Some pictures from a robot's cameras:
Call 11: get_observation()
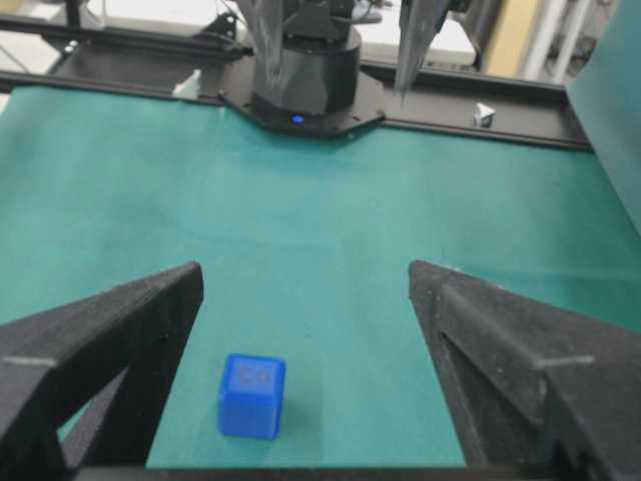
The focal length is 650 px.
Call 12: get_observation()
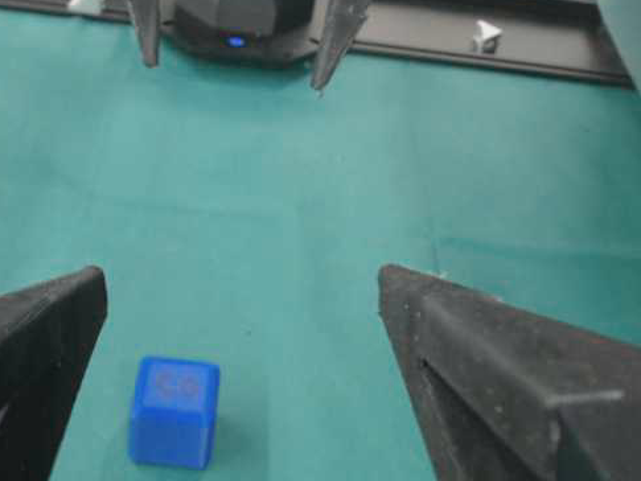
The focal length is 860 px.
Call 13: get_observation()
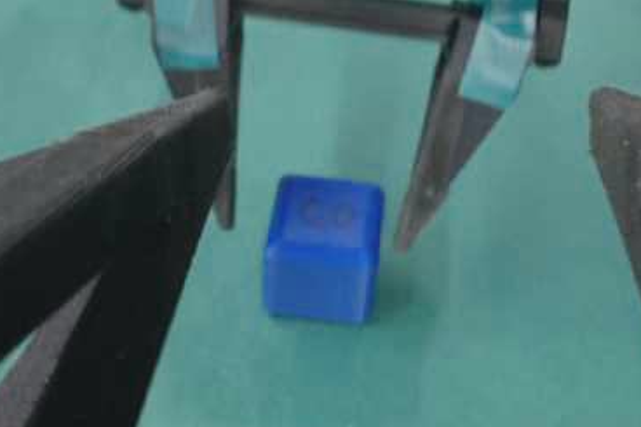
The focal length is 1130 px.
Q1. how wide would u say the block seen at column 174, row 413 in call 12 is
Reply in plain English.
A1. A gripper closing on the block seen at column 174, row 413 in call 12 needs an opening of about 4.0 cm.

